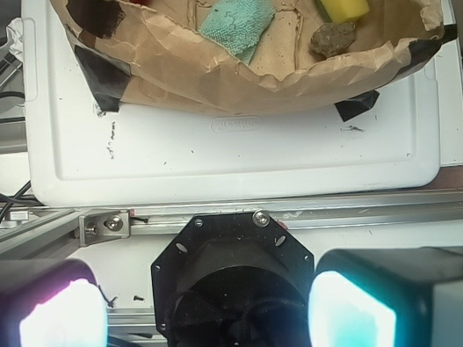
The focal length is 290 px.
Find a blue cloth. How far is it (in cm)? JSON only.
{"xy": [237, 18], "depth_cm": 25.2}
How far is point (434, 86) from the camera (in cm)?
27.5
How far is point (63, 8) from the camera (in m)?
0.173
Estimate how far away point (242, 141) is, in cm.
29.0
